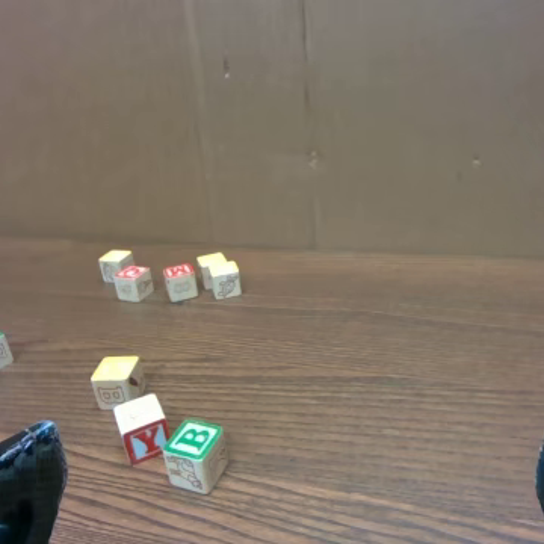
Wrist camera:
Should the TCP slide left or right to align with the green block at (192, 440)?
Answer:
Left.
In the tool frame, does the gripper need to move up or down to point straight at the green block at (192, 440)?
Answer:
Down.
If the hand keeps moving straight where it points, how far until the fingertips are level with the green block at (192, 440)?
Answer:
6.7 inches.
